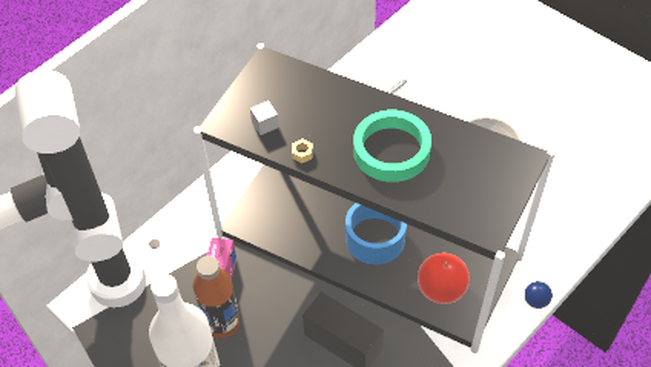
From where this photo was taken, how far away is the block at pixel (343, 332)? (Unit: m) Reply in plain English. Its depth is about 1.26 metres.
distance from camera to point (333, 100)? (Unit: m) Reply in plain English. 1.25 metres, roughly.
How far is point (438, 134) from me, looking through this camera? (Unit: m) Reply in plain English. Around 1.21 metres.
which of point (99, 264) and point (450, 92) does the camera see from farther away
Reply in plain English. Point (450, 92), it's more distant.
What distance separates the bottle at pixel (215, 297) from the camera? (Unit: m) Reply in plain English. Roughly 1.24 metres.
depth from camera for point (373, 8)
(Unit: m) Reply in plain English. The camera is 2.11 metres from point (373, 8).
How far is the block at pixel (343, 332) to the bottle at pixel (215, 297)? (Unit: m) Reply in plain English. My estimate is 0.18 metres.
